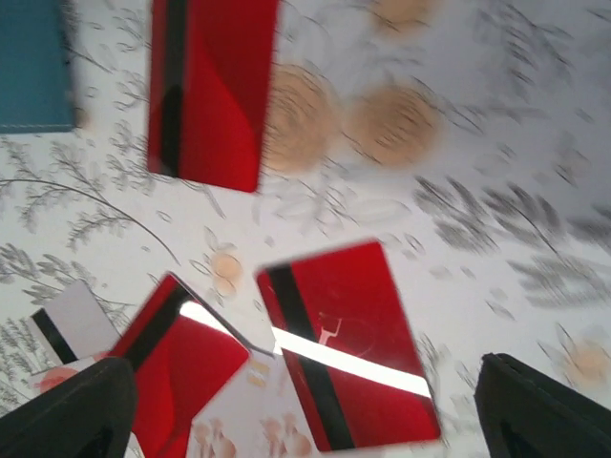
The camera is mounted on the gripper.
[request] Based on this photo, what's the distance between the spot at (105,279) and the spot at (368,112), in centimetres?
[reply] 14.6
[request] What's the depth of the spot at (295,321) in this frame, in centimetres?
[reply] 16.9
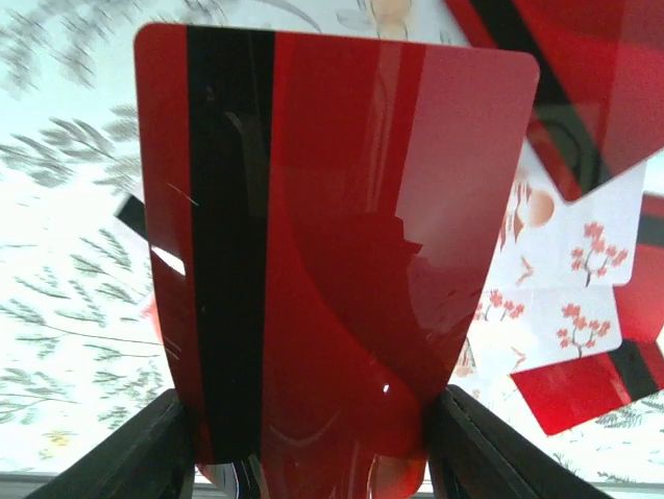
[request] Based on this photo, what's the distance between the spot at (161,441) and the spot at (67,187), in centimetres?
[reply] 13.8
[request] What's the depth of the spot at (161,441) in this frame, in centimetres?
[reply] 7.4
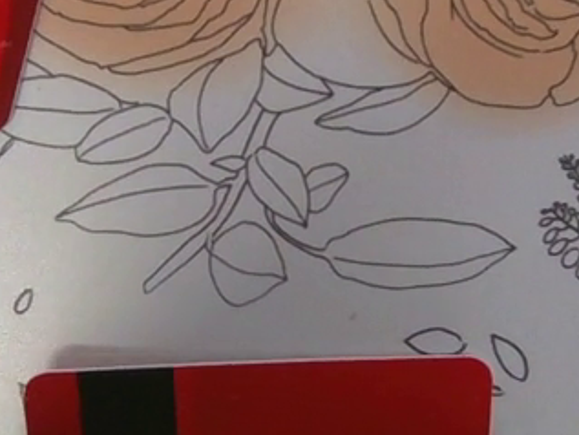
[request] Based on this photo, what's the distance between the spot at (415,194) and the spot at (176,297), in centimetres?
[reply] 2.9
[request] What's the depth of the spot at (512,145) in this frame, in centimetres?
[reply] 8.5
